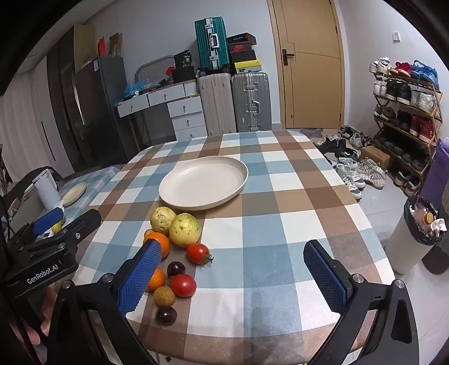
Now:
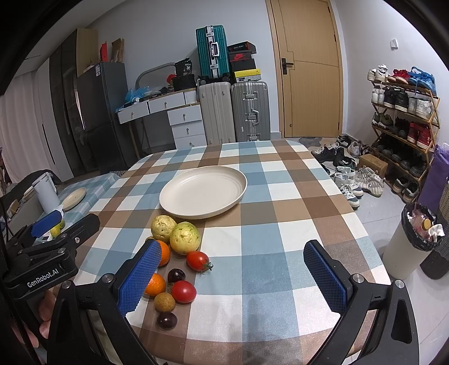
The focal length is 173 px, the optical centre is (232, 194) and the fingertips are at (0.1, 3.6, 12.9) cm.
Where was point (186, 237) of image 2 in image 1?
[186, 229]
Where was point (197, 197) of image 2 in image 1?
[198, 188]
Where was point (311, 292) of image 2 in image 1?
[313, 286]
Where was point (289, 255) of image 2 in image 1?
[291, 247]
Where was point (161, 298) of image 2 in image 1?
[160, 292]
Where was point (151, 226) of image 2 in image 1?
[150, 218]
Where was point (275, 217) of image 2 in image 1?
[277, 208]
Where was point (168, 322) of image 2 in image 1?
[168, 317]
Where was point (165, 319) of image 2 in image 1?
[165, 314]
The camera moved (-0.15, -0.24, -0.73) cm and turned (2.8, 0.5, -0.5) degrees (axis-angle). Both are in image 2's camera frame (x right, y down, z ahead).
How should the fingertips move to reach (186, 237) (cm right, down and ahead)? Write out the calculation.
Same point in image 1: (186, 229)
Lens distortion: small
With the camera's turn undone = (186, 229) rotated by (-2.8, -0.5, 0.5) degrees = (184, 238)
Parallax in x = 184 - 186 = -2 px, too small to triangulate
Depth by eye ≈ 23.5 cm
Right of the camera ≈ -6.6 cm
Down from the camera ≈ 6.2 cm
Offset = (right, down, depth) - fingertips = (-6.6, 6.2, 23.5) - (0.1, 3.6, 12.9) = (-6.7, 2.6, 10.6) cm
Between the fingers? no
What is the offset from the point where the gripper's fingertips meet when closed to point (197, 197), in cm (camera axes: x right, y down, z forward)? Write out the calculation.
Same point in image 1: (198, 188)
Lens distortion: small
With the camera's turn undone = (198, 188) rotated by (-2.8, -0.5, 0.5) degrees = (196, 196)
Parallax in x = 196 - 197 = -1 px, too small to triangulate
Depth by eye ≈ 37.8 cm
Right of the camera ≈ -7.7 cm
Down from the camera ≈ 0.8 cm
Offset = (right, down, depth) - fingertips = (-7.7, 0.8, 37.8) - (0.1, 3.6, 12.9) = (-7.8, -2.8, 24.9) cm
Between the fingers? no
